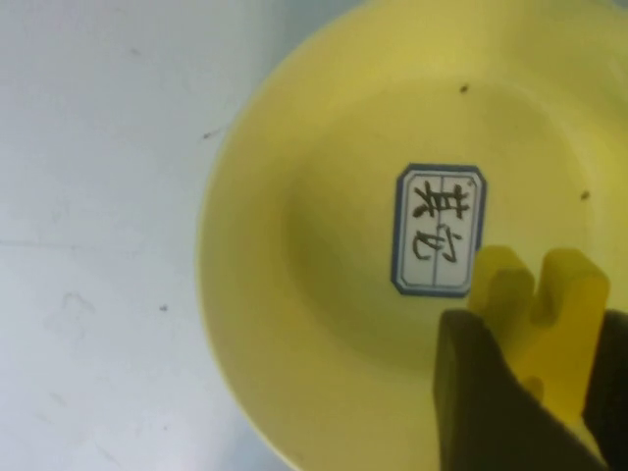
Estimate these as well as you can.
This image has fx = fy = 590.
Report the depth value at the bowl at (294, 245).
16.8 centimeters
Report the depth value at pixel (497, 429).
7.3 centimeters
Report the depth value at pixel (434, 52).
15.0 centimeters
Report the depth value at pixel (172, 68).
17.0 centimeters
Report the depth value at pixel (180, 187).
17.6 centimeters
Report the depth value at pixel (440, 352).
11.6 centimeters
